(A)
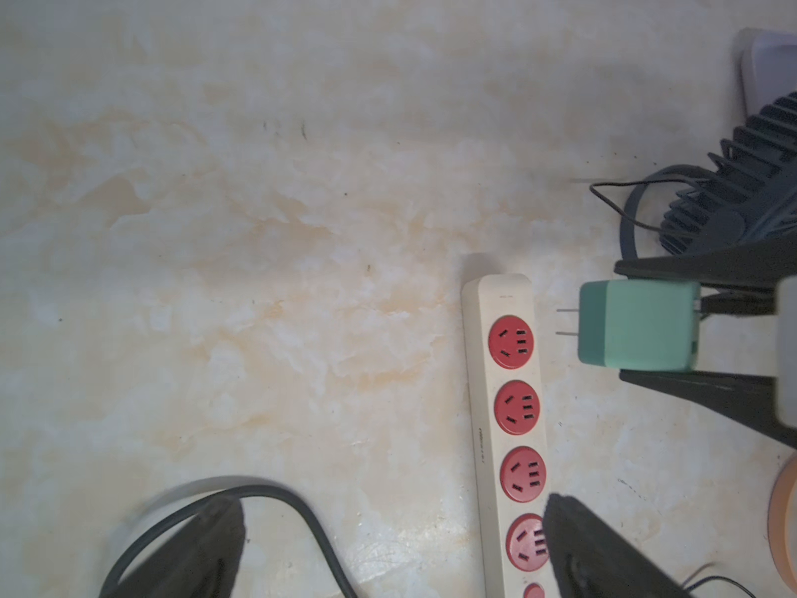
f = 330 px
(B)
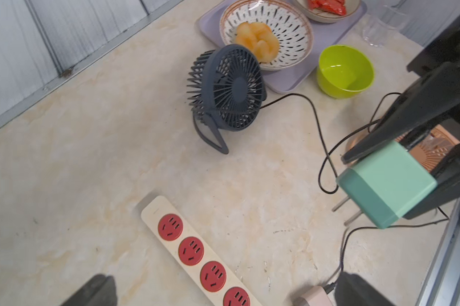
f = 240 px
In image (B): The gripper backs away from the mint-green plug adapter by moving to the left.
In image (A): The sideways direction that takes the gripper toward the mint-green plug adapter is right.
